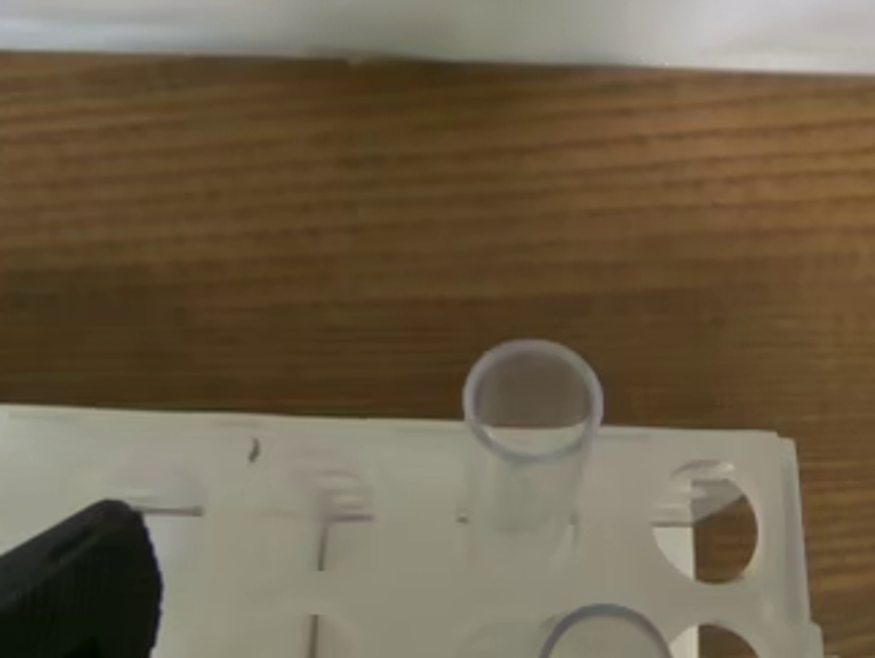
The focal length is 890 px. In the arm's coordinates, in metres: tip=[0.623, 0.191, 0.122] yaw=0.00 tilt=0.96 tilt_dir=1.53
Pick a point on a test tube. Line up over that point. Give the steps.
Test tube: pixel (531, 509)
Where the gripper would land: (521, 604)
Gap right in the image ≈ 0.001 m
Gap up in the image ≈ 0.014 m
Image right, in the arm's axes = (cos(yaw), sin(yaw)) = (cos(0.00), sin(0.00)) = (1.000, 0.000)
Image up, in the arm's axes = (-sin(yaw), cos(yaw)) = (0.000, 1.000)
Move = gap right × image right + gap up × image up = 0.001 × (1.000, 0.000) + 0.014 × (0.000, 1.000) = (0.001, 0.014) m
New position = tip + move = (0.623, 0.191) + (0.001, 0.014) = (0.624, 0.205) m
Distance to move = √(0.001² + 0.014²) = 0.014 m
Lined up before the move (within 0.02 m)? 0.014 < 0.02, so yes
